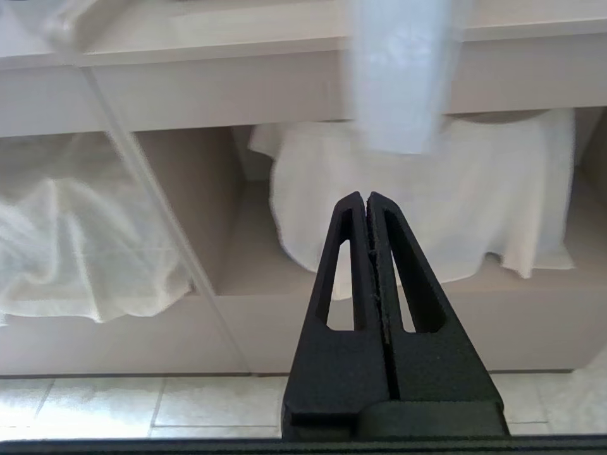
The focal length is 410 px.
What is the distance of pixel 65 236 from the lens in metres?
0.81

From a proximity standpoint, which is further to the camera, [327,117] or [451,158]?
[451,158]

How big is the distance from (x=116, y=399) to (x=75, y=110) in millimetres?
887

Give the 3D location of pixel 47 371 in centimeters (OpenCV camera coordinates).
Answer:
(-69.8, 39.4, 115.8)

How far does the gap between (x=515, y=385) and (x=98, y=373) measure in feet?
3.62

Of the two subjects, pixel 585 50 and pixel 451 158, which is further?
pixel 451 158

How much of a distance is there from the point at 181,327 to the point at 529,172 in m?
0.76

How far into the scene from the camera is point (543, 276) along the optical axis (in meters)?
0.75

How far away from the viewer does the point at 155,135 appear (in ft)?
1.95

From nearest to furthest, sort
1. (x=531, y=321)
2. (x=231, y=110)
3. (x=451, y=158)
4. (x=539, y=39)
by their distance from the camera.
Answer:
1. (x=539, y=39)
2. (x=231, y=110)
3. (x=451, y=158)
4. (x=531, y=321)

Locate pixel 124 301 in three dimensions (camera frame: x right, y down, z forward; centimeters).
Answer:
(-35.8, 15.0, 84.8)

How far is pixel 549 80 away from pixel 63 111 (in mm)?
571

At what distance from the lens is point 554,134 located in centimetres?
60.7

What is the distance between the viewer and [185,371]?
3.628 feet

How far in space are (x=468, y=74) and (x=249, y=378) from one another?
0.94 m

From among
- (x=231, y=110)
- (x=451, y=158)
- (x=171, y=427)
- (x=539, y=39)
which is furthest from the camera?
(x=171, y=427)

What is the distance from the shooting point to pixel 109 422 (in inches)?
42.99

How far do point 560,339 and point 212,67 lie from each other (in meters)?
0.90

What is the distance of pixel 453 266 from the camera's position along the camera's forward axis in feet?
2.46

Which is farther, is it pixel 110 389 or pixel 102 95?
pixel 110 389

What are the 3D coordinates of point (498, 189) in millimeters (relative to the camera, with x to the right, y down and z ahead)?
(329, -64, 663)

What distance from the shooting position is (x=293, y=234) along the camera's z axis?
761 mm

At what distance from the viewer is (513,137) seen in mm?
598
